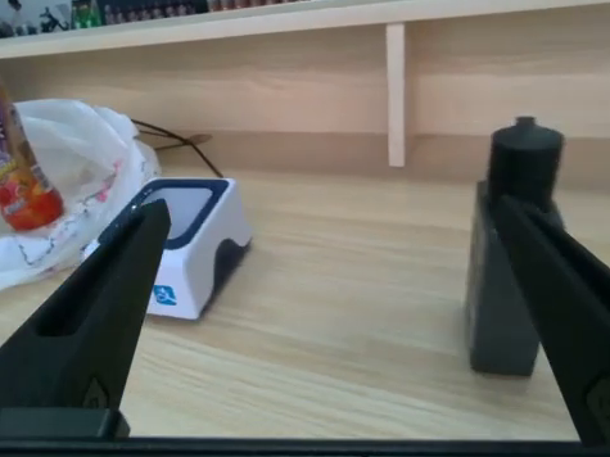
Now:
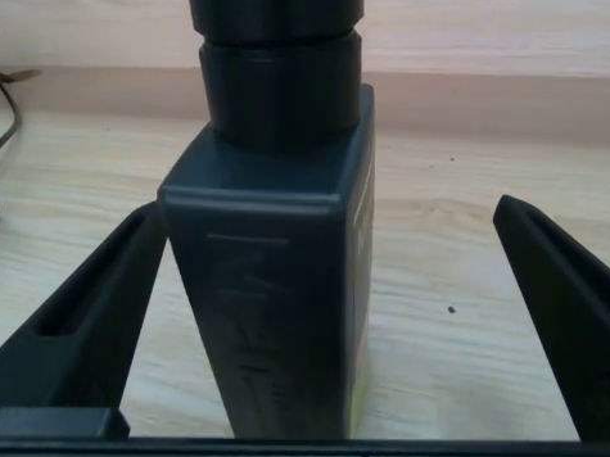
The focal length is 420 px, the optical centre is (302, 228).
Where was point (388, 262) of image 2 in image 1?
hidden
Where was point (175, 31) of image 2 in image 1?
[322, 107]
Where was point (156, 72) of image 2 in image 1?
[304, 137]
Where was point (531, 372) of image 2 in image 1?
out of view
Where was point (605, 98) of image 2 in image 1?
out of view
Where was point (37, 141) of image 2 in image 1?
[244, 192]
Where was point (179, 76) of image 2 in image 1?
[325, 140]
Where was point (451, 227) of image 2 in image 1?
hidden
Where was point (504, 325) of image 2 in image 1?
out of view
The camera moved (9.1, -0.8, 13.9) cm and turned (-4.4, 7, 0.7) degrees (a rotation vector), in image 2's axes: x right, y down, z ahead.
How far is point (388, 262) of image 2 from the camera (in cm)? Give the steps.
Same point in image 1: hidden, so can't triangulate
Depth by eye ~ 20.0 cm
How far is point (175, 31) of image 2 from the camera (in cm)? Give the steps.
Same point in image 1: (322, 107)
Lens distortion: small
Without the rotation = (322, 107) rotated by (4.4, -7, -0.7) degrees = (269, 71)
Parallax in x = 269 - 175 = 94 px
Pixels from centre = 269 - 302 = -33 px
Depth = (focal length * move right - pixels from centre * move ahead) / parallax = (420 * 9.1 - (-33) * 13.9) / 94 = (3822 - (-458.7)) / 94 = 4280.7 / 94 = 45.5 cm
